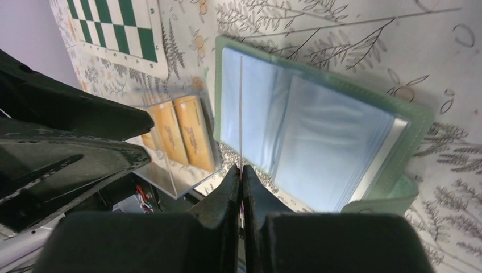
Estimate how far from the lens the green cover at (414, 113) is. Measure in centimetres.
12.8
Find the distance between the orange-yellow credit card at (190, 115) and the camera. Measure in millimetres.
263
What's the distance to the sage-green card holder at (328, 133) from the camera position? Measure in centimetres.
16.6
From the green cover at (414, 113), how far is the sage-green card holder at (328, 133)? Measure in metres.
0.051
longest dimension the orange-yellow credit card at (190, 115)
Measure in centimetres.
8.2
